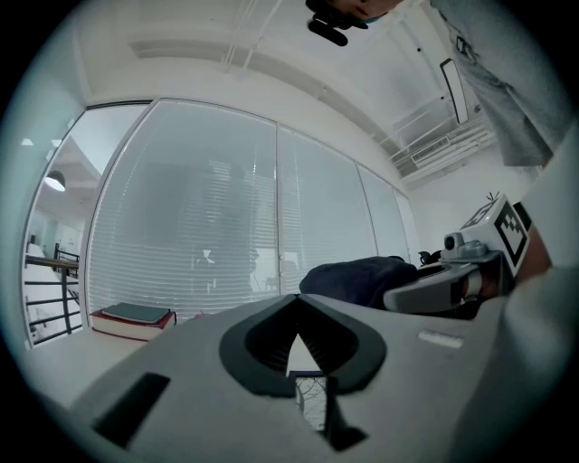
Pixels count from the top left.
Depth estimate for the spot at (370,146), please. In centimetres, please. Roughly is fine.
Roughly 210 centimetres.
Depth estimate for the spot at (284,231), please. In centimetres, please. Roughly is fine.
Roughly 83 centimetres.
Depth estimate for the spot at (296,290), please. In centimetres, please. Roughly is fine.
Roughly 76 centimetres.
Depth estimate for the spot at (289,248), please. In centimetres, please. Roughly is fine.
Roughly 82 centimetres.
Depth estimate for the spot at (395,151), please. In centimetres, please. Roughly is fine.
Roughly 240 centimetres.
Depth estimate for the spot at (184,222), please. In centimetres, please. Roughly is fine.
Roughly 58 centimetres.
